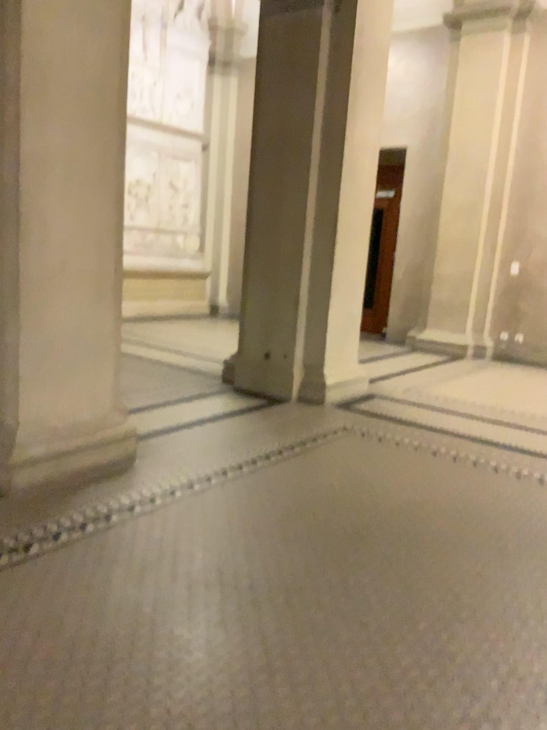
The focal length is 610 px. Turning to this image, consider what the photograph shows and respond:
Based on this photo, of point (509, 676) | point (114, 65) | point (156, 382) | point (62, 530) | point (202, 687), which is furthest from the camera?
point (156, 382)

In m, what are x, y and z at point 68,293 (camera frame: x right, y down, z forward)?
(-0.98, -0.30, 2.94)

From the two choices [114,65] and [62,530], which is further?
[114,65]

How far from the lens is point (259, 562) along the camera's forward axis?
2.27 metres

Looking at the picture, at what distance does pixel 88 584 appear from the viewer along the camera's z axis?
206 centimetres

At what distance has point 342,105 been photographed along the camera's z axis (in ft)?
14.9

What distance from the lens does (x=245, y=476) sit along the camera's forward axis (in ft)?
10.1

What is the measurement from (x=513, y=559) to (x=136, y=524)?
5.00ft

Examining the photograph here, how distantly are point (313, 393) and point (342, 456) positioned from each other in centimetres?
136

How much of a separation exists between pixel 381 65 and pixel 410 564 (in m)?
3.98

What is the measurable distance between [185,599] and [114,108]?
2241 mm

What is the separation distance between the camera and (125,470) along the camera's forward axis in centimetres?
307

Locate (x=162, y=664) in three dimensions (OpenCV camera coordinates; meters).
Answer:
(-0.30, 0.85, 1.69)

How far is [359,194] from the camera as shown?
4.88 meters

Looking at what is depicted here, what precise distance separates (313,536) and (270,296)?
2.75 m

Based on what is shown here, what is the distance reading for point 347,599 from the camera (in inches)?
81.8

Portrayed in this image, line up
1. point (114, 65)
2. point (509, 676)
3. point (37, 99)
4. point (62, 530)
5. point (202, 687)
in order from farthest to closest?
1. point (114, 65)
2. point (37, 99)
3. point (62, 530)
4. point (509, 676)
5. point (202, 687)

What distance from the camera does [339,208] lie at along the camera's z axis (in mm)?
4762

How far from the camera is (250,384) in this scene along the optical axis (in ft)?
16.2

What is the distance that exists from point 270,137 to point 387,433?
2.49 m

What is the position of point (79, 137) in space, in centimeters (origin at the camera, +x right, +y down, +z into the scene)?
(-89, -102, 283)

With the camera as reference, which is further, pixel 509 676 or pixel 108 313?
pixel 108 313

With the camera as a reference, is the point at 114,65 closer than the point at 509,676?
No
